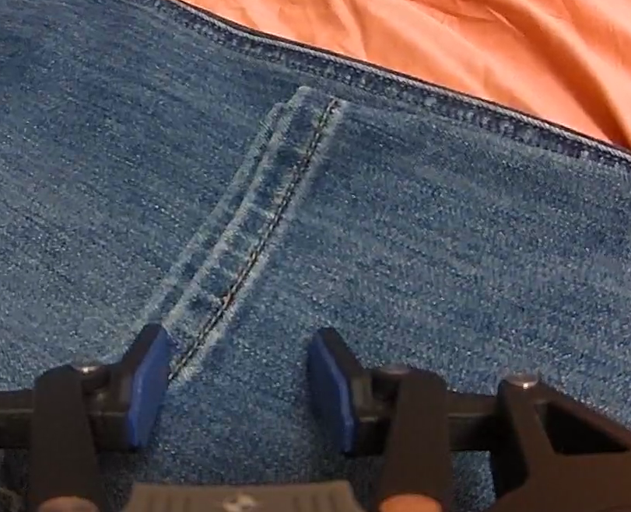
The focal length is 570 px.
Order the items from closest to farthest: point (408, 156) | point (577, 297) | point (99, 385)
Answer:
point (99, 385) < point (577, 297) < point (408, 156)

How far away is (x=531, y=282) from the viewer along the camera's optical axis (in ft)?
0.550

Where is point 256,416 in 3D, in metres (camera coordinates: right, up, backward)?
(-0.014, -0.041, -0.144)

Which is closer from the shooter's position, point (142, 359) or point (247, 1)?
point (142, 359)

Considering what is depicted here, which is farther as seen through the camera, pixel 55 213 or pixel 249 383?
pixel 55 213

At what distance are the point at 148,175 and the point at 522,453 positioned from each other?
0.501ft

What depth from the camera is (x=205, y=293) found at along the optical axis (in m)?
0.167

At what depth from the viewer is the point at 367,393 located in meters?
0.100

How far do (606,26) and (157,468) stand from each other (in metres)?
0.259

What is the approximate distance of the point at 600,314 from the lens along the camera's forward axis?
16.2cm

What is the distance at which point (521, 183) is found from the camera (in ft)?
0.606

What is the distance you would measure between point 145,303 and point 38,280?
0.037 m

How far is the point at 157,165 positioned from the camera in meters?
0.190

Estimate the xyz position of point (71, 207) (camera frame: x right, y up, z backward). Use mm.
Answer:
(-80, 16, -180)

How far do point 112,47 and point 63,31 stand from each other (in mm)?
27

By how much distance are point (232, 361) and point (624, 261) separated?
126mm

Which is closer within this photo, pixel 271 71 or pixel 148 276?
pixel 148 276

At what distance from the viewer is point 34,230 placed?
0.174 m

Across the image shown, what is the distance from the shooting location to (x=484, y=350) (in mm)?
157

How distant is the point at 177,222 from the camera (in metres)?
0.179

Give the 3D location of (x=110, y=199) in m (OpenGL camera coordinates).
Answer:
(-0.067, 0.018, -0.182)

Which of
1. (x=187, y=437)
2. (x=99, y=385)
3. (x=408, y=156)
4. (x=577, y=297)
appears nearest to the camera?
(x=99, y=385)

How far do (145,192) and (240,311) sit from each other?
5.4 cm
